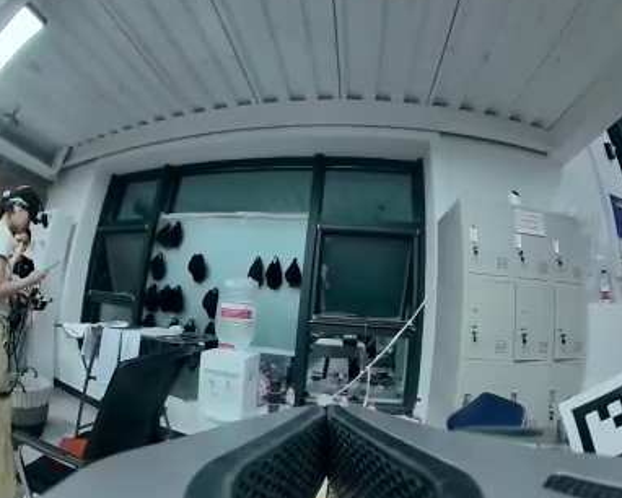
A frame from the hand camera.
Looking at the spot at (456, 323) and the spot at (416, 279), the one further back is the spot at (416, 279).
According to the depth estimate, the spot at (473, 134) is 238 cm from the camera.
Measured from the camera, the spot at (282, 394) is 212 cm away.
